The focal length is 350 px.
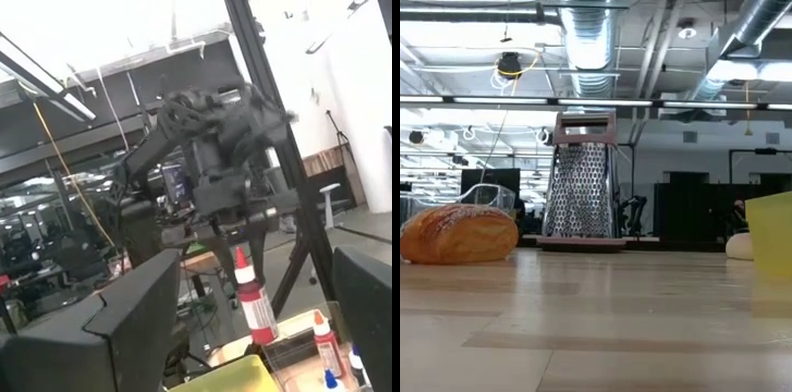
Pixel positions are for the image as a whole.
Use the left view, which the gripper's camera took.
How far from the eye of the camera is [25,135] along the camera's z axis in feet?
14.926

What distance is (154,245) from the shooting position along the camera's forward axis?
66.3 cm

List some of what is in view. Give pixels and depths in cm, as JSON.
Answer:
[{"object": "bottle", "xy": [254, 308], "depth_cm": 43.0}]

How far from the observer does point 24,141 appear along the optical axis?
455.1cm

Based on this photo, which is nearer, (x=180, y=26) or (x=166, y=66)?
(x=180, y=26)

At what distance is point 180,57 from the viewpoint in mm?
4584

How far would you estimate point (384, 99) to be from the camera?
4.056 metres

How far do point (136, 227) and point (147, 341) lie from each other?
572 mm

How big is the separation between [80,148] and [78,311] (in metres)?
4.736

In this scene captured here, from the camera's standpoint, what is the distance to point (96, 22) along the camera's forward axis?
3.513 meters

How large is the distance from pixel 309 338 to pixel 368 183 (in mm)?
4041

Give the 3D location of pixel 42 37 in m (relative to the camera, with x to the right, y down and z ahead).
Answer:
(-1.436, -1.497, 3.469)

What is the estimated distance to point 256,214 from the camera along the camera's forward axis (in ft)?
1.419

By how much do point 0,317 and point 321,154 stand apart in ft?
14.809

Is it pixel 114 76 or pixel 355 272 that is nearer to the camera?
pixel 355 272

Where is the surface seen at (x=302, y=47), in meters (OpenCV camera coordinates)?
(1.431, -1.981, 4.589)

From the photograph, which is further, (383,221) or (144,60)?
(144,60)

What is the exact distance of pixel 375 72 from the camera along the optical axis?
4.067 metres
